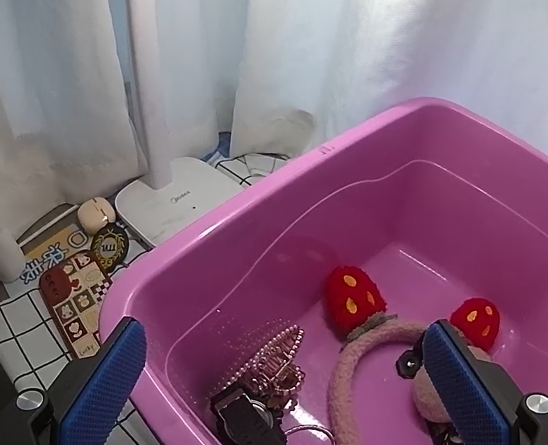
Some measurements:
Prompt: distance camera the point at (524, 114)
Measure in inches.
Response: Roughly 12.2 in from the viewpoint.

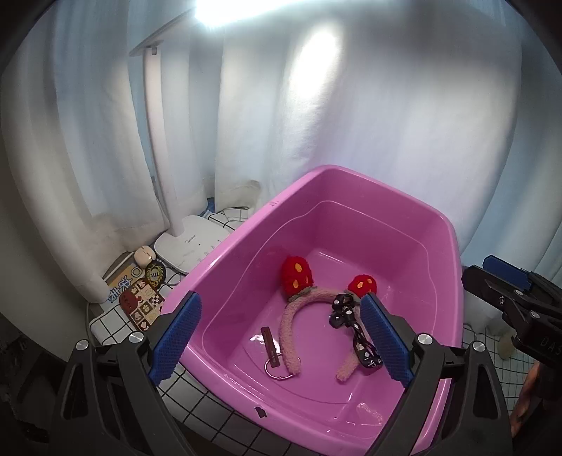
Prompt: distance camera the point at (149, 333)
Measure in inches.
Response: Roughly 2.8 in from the viewpoint.

